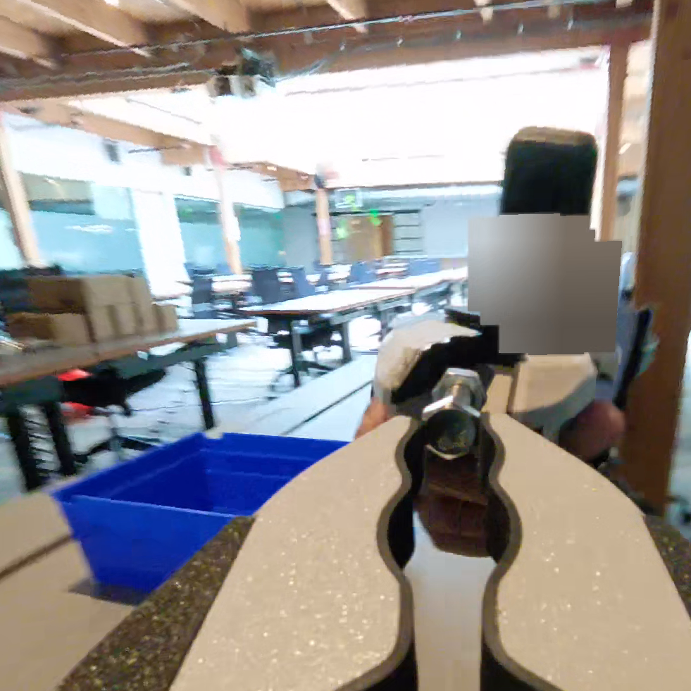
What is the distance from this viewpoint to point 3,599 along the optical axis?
57.8 cm

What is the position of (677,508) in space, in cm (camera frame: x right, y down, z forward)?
(144.8, 70.3, 219.0)

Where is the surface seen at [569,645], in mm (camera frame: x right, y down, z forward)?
(29, 39, 63)

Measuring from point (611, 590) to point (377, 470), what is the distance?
4.9 centimetres

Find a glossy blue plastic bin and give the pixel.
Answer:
[169, 499]

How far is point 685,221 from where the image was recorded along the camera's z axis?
1.533 m

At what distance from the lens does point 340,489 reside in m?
0.102

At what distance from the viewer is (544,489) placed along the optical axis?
0.313 feet

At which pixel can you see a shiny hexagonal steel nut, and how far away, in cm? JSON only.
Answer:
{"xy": [460, 384], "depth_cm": 14.9}

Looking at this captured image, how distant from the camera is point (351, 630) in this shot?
7.0cm

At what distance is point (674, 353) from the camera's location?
154.0 centimetres

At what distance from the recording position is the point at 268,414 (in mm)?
1330

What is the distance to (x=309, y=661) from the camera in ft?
0.218
